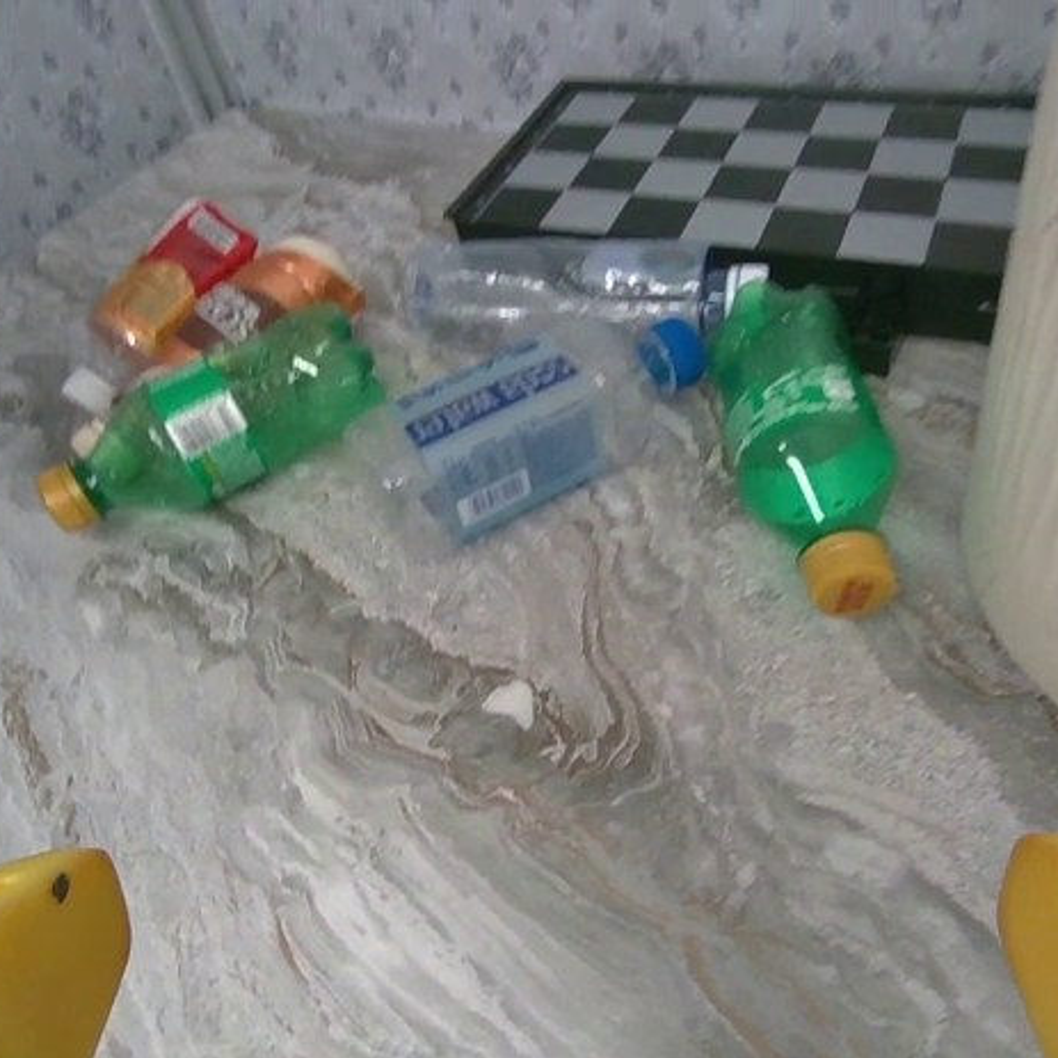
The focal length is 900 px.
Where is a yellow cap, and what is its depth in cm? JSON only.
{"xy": [848, 570], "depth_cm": 30.5}
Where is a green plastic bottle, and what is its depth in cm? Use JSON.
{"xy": [234, 417], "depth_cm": 39.8}
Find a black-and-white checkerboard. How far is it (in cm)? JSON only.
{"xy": [908, 183], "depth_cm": 46.0}
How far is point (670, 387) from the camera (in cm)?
40.6
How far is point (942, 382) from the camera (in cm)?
41.9
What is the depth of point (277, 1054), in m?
0.27
